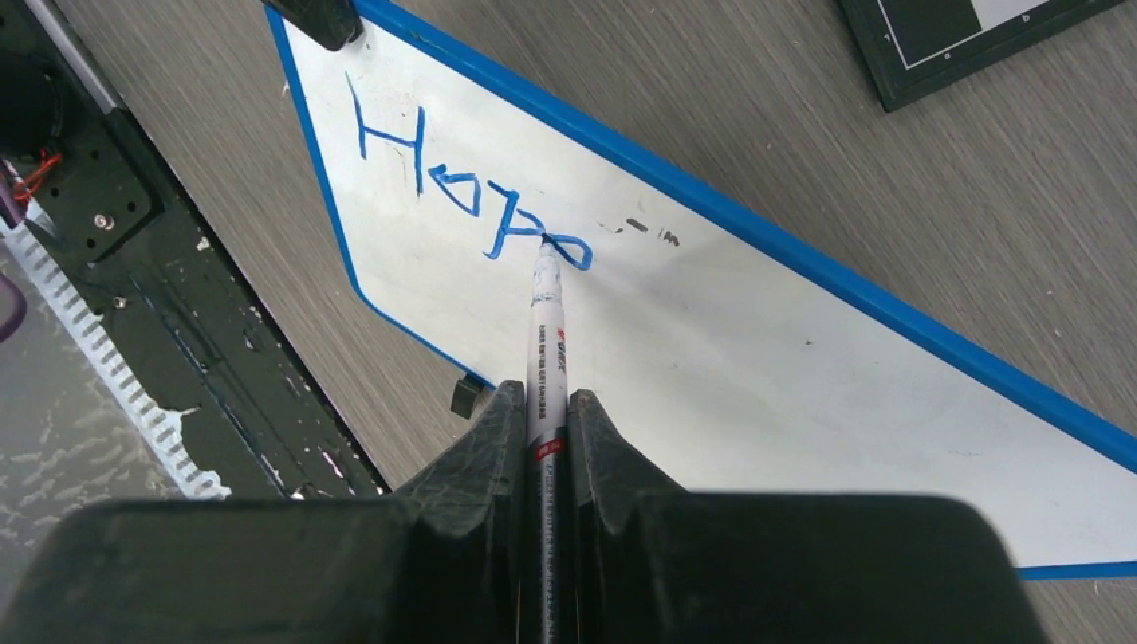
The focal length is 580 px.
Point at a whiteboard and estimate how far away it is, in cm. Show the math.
Location: (779, 383)
Endpoints: (297, 111), (1101, 575)
Span in pixels = √((1101 − 297)² + (575 − 111)²) = 928 px
Physical span ≈ 29.8 cm
Depth = focal length × physical span ÷ span in pixels = 580 × 29.8 ÷ 928 = 18.6 cm
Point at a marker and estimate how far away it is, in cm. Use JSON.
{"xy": [546, 617], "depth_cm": 9.7}
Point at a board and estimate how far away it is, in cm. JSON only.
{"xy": [929, 40], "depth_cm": 27.8}
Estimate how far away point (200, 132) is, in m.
0.364
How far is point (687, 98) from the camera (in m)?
0.317
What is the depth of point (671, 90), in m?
0.317
